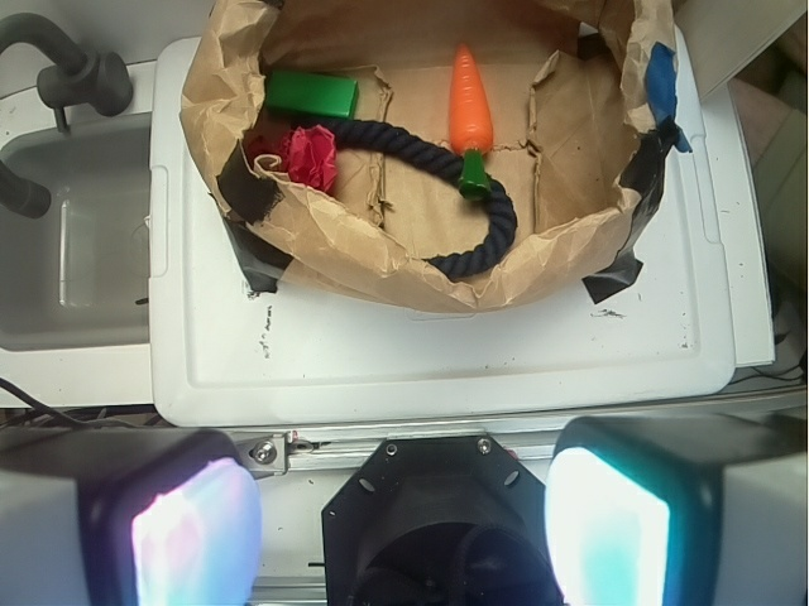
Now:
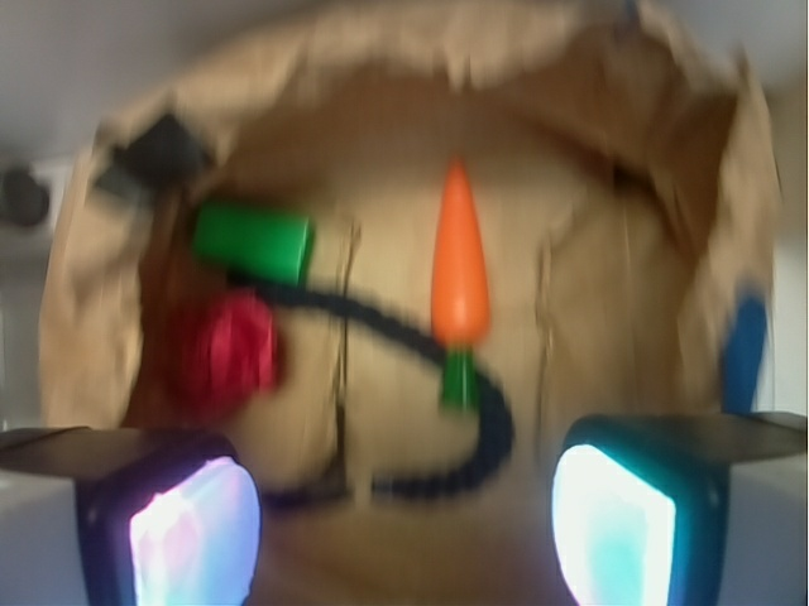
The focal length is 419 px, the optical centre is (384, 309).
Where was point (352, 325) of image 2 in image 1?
[388, 153]
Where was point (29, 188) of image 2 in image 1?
[123, 79]
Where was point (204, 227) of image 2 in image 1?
[276, 86]
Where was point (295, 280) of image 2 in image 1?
[346, 120]
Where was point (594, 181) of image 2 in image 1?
[563, 56]
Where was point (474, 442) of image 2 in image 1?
[486, 239]
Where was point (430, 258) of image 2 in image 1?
[446, 109]
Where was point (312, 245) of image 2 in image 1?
[357, 102]
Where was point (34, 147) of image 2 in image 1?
[131, 46]
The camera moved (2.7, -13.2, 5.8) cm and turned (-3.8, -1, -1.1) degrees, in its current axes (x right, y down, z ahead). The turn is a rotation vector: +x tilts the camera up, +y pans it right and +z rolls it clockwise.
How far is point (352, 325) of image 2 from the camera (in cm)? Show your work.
In image 1: (388, 153)
Lens distortion: small
With the camera's turn undone = (388, 153) rotated by (3.8, 1, 1.1) degrees = (399, 121)
Disparity in y = 121 − 325 = -204 px
Pixels from centre = 121 − 309 = -188 px
Depth = (focal length × move down − pixels from centre × move ahead) / disparity = (419 × (-13.2) − (-188) × 5.8) / (-204) = (-5530.8 − (-1090.4)) / (-204) = -4440.4 / (-204) = 21.8 cm
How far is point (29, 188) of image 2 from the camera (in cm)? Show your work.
In image 1: (123, 79)
Lens distortion: too large to triangulate
Depth ≈ 24.7 cm
